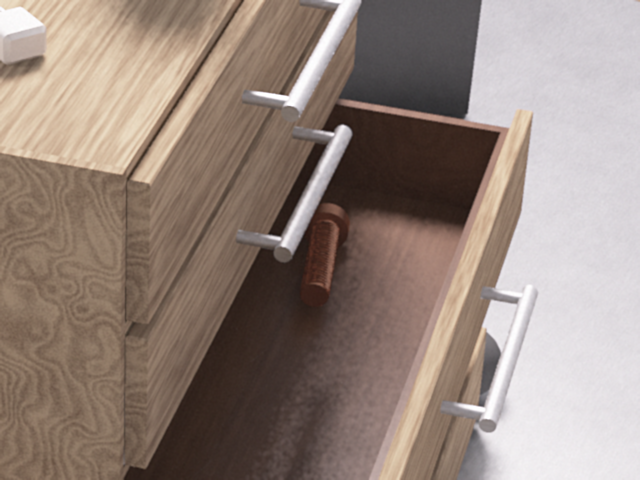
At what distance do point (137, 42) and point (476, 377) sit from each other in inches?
21.53

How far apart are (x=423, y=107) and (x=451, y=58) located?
0.06m

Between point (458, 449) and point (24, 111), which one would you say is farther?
point (458, 449)

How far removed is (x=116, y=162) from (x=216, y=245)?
0.18m

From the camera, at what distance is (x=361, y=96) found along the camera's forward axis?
212.4 cm

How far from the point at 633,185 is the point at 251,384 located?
2.351 feet

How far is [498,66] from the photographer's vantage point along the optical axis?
2.25 meters

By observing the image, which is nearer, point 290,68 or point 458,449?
point 290,68

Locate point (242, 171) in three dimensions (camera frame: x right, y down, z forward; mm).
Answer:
(-45, -40, 1323)

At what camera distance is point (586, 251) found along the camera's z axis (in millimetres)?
1968

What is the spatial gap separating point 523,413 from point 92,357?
65.4 centimetres

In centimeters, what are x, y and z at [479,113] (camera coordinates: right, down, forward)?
(15.2, -12.0, 216.4)

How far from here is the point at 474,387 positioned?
168.7 cm

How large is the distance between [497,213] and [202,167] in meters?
0.32

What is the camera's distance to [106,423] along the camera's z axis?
47.13 inches

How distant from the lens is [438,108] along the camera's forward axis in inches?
84.15

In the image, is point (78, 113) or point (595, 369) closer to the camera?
point (78, 113)

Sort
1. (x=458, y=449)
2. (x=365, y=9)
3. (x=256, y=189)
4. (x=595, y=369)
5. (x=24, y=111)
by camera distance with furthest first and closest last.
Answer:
(x=365, y=9) > (x=595, y=369) > (x=458, y=449) > (x=256, y=189) > (x=24, y=111)

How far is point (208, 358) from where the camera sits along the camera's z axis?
1.47m

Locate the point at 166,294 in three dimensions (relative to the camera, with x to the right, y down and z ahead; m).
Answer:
(-0.082, 0.029, 1.210)

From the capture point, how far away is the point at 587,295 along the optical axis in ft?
6.27

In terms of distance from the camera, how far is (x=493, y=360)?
175.1cm

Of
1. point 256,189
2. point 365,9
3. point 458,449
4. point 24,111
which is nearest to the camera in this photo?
point 24,111
